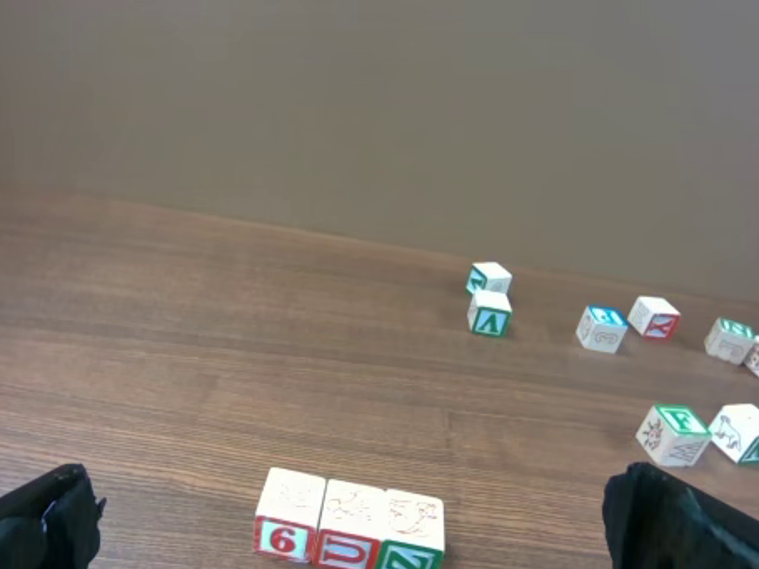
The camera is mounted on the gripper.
Input: Say how far the tool tip is from the red-lettered cube at pixel (356, 506). Roughly is fine. Reply in plain English.
Output: Distance from the fingertips to the red-lettered cube at pixel (356, 506): 18 centimeters.
Input: What's the lateral misalignment of the animal cube at pixel (746, 433) relative to the jaws? Roughly is fine. Reply in plain English.
Output: The lateral move that lines the hand up with the animal cube at pixel (746, 433) is 27 centimeters to the right.
Input: From the camera, how far is the animal cube at pixel (746, 433)? Roughly is fine. Reply in plain English.
Output: From where the picture was taken, the animal cube at pixel (746, 433) is about 38 centimeters away.
